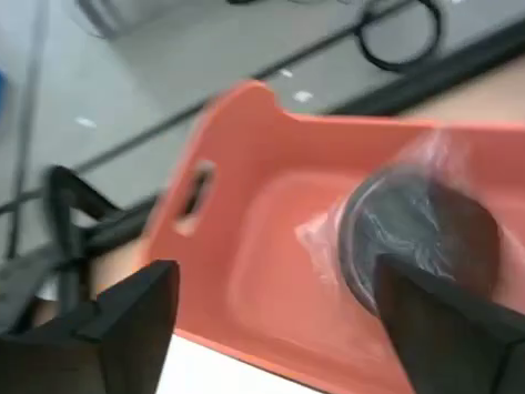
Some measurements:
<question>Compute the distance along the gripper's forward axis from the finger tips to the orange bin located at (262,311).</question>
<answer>8.7 centimetres</answer>
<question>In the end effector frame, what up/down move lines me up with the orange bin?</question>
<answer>down by 8.1 centimetres</answer>
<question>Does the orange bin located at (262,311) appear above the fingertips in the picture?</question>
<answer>no</answer>
